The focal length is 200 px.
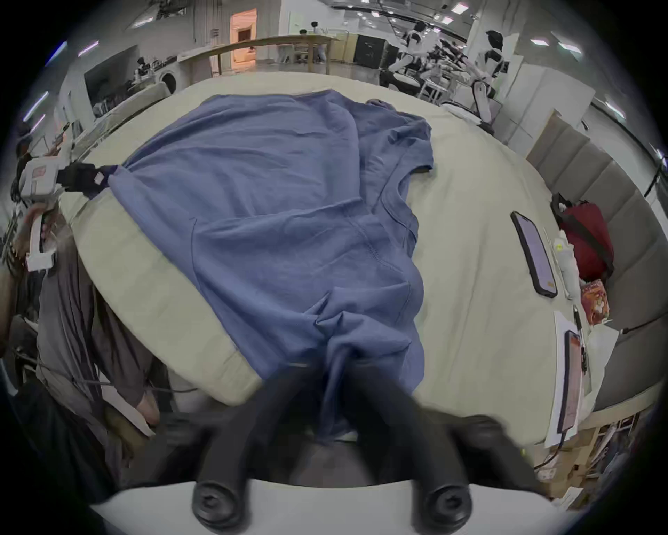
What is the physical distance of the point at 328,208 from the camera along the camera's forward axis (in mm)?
156

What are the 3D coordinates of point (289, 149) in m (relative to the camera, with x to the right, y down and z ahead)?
(-0.058, -0.155, 0.226)

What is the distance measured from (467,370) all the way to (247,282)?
0.191 meters

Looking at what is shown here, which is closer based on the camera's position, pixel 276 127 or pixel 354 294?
pixel 354 294

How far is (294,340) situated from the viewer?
0.111 metres

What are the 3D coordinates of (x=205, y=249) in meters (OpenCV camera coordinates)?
(-0.096, -0.014, 0.127)

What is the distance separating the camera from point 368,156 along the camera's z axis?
23.6 centimetres

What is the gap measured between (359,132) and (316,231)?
0.243 m

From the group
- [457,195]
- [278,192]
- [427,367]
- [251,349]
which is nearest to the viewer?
[251,349]

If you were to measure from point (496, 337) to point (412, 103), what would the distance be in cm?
80.2

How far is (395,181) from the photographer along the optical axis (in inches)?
8.35

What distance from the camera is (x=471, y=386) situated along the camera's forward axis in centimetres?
12.4

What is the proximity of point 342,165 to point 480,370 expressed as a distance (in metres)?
0.262

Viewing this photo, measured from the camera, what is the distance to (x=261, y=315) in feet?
0.370

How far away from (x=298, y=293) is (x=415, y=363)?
3.90 inches

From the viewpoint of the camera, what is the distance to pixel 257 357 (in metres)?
0.108

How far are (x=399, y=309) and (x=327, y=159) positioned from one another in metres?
0.203

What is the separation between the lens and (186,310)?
0.123 meters

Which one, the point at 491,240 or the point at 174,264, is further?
the point at 491,240

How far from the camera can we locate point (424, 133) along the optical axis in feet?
0.951

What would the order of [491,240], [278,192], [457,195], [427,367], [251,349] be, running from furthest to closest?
[457,195] > [491,240] > [278,192] > [427,367] > [251,349]

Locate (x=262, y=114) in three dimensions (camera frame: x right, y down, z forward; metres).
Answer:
(-0.139, -0.300, 0.294)
